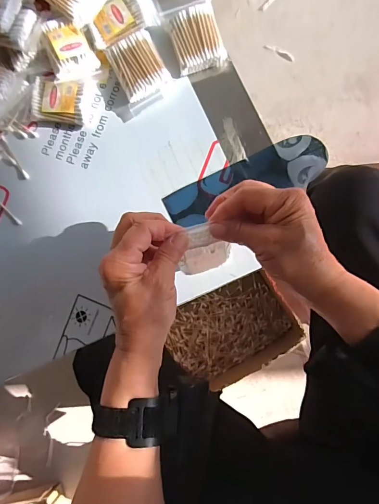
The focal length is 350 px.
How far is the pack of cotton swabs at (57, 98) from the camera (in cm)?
44.2
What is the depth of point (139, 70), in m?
0.424
